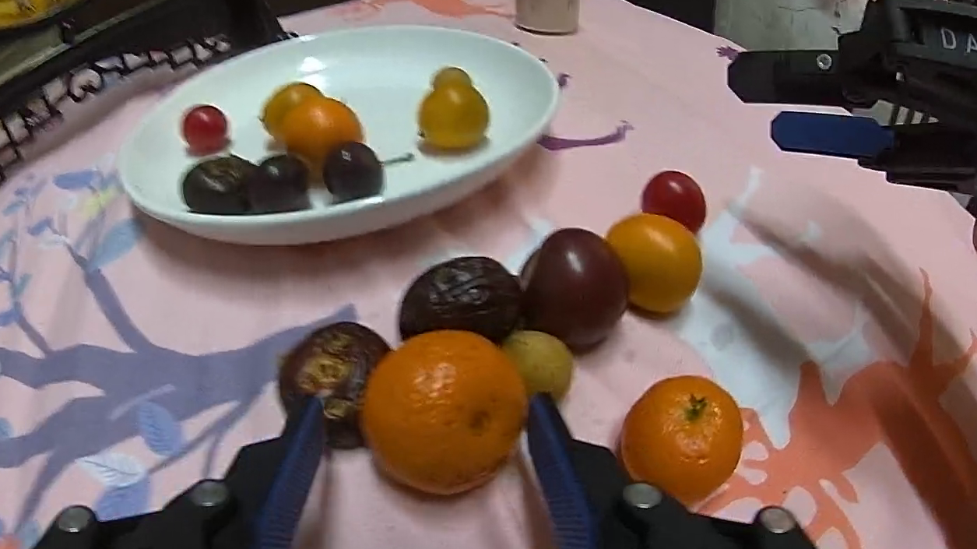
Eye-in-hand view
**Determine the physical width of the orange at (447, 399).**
4.2 cm

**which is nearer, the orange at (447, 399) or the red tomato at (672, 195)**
the orange

